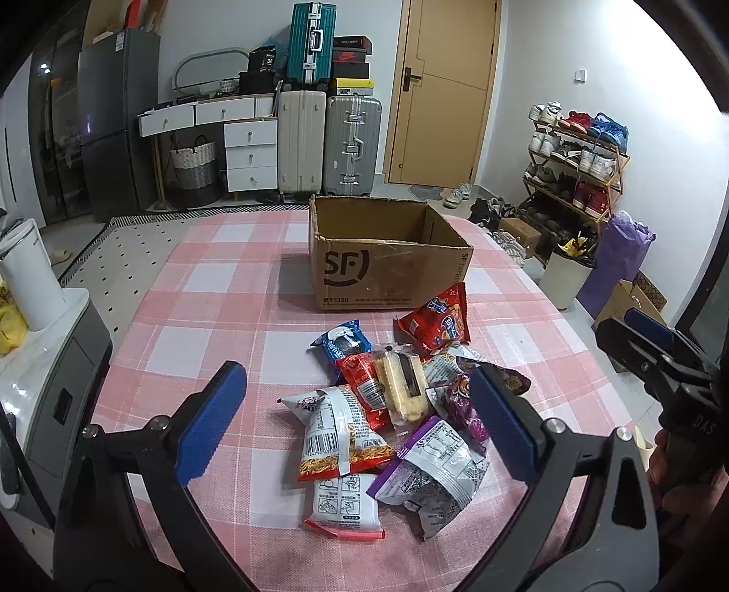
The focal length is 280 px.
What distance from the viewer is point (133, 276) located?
1.129 meters

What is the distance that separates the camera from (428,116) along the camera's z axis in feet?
7.171

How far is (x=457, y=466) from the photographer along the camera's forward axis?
16.7cm

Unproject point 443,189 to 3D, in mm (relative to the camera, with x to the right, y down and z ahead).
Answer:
(872, -964, 2597)

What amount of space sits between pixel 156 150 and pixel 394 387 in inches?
90.65

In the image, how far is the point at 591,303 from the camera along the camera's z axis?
3.780ft

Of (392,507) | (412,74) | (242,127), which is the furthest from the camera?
(412,74)

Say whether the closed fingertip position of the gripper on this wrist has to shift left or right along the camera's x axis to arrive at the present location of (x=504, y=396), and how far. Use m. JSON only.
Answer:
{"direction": "right", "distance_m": 0.051}

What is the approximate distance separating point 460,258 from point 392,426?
241 mm

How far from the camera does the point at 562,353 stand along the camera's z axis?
35.4 centimetres

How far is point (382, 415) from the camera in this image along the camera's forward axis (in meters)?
0.233

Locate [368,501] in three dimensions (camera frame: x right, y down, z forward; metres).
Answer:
(0.009, 0.162, 0.165)

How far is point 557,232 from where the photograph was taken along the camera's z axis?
4.678 ft

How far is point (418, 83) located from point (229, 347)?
258.8 centimetres

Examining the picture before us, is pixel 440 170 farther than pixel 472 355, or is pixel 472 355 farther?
pixel 440 170

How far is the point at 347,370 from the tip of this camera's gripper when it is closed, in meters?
0.139

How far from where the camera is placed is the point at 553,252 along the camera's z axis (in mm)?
1157

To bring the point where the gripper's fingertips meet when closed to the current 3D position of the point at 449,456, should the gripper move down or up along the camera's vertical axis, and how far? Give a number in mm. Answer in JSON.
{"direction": "down", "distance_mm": 93}

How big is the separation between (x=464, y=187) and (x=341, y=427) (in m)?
2.693

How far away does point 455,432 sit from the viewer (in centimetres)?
19.5

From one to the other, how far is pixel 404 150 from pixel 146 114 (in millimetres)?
2233

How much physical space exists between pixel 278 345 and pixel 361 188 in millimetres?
1820

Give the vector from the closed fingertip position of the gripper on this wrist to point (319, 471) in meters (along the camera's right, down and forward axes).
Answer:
(-0.028, 0.106, 0.047)

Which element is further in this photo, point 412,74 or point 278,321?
point 412,74

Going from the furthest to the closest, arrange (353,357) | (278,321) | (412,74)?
(412,74) → (278,321) → (353,357)

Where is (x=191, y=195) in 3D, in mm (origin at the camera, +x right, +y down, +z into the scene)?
(-1224, -674, 1753)

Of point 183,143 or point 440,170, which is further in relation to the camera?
point 440,170
